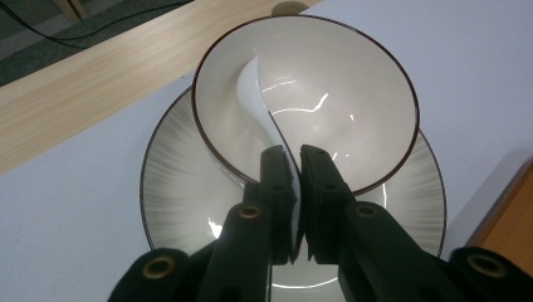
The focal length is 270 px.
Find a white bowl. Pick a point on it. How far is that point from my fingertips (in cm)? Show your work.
Where the fingertips would meet: at (289, 169), depth ≈ 11.4 cm
White bowl: at (336, 86), depth ≈ 17.9 cm
Ahead = object depth − fingertip depth = 17.9 − 11.4 = 6.5 cm
Right of the fingertips ≈ 3.6 cm
Down from the fingertips ≈ -5.0 cm
Distance = √(ahead² + right² + down²) = √(6.5² + 3.6² + (-5.0)²) = 9.0 cm
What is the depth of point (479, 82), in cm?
24.8
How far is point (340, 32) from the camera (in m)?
0.161
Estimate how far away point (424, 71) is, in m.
0.248
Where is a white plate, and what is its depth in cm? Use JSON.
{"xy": [189, 191], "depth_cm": 17.1}
